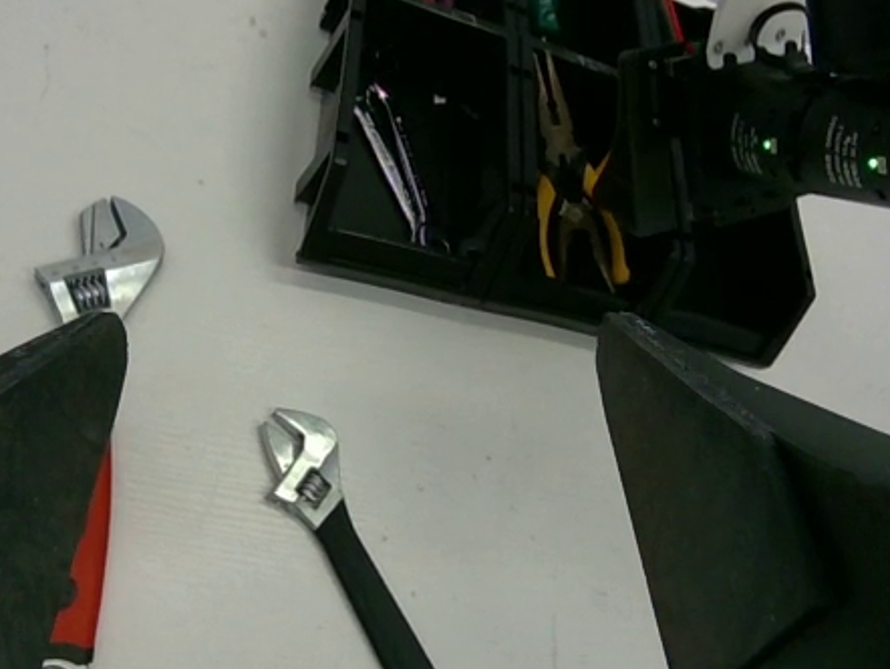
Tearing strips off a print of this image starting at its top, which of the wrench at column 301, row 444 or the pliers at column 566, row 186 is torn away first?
the pliers
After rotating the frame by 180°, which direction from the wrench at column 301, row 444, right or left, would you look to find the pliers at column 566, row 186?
left
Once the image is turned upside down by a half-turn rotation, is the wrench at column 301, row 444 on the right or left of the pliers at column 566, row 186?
right
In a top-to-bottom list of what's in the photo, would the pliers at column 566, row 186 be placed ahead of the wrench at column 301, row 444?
yes
